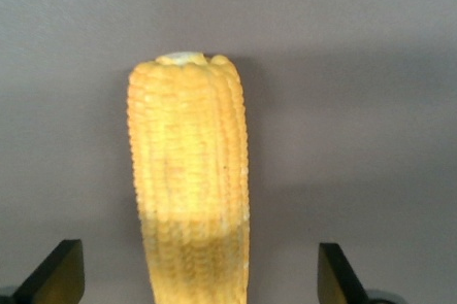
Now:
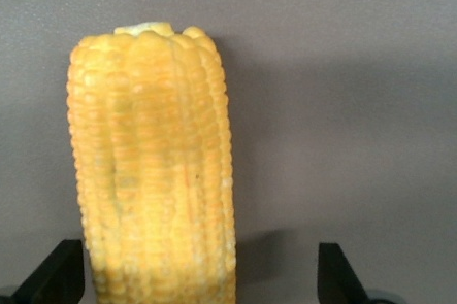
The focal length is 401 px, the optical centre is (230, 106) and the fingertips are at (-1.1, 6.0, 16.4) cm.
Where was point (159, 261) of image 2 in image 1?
[197, 227]
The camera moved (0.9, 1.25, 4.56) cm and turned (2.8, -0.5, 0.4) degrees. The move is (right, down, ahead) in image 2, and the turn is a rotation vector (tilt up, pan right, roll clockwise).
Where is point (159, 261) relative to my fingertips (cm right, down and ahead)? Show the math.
Match in image 1: (197, 227)
Lens distortion: small
With the camera's turn undone = (197, 227) rotated by (-2.8, 0.5, -0.4) degrees = (201, 249)
Parallax in x = 201 - 159 = 42 px
Pixels from centre = 201 - 230 = -29 px
Depth = (focal length * move right - pixels from centre * move ahead) / parallax = (401 * 0.9 - (-29) * 4.56) / 42 = (360.9 - (-132.24)) / 42 = 493.14 / 42 = 11.7 cm
Right of the camera = (x - centre x) * depth / focal length = (159 - 230) * 11.7 / 401 = -2.1 cm
Down from the camera = (y - centre y) * depth / focal length = (261 - 106) * 11.7 / 401 = 4.5 cm
Offset = (right, down, depth) - fingertips = (-2.1, 4.5, 11.7) - (-1.1, 6.0, 16.4) = (-1.0, -1.5, -4.7) cm
Would the fingertips close on that exact spot? no
